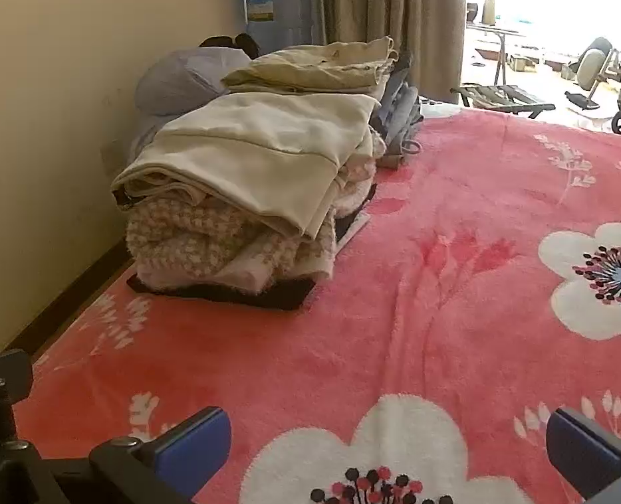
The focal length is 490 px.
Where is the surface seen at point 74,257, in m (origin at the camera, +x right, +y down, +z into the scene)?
(-0.682, -0.003, 1.320)

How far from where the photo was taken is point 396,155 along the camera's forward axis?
0.76 meters

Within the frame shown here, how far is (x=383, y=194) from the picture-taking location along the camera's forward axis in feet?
2.27

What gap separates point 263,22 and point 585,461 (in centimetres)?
195.4

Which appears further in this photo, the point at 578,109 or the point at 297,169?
the point at 578,109

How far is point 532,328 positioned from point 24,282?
1216mm

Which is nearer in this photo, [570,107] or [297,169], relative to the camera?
[297,169]

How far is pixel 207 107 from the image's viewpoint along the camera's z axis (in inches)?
24.91

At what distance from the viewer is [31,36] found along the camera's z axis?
1063 millimetres

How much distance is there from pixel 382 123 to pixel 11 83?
94.9 centimetres

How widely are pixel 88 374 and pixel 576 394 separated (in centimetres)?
46.8

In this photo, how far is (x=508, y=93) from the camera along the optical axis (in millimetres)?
1792

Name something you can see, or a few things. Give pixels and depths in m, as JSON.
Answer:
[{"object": "blanket", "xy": [412, 319], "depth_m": 0.478}]

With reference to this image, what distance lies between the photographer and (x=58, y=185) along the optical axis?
124.5cm

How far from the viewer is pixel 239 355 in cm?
46.2

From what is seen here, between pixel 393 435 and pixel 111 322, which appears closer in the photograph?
pixel 393 435

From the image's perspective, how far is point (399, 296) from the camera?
0.51 metres

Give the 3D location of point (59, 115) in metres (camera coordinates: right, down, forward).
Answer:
(-0.692, -0.385, 1.205)
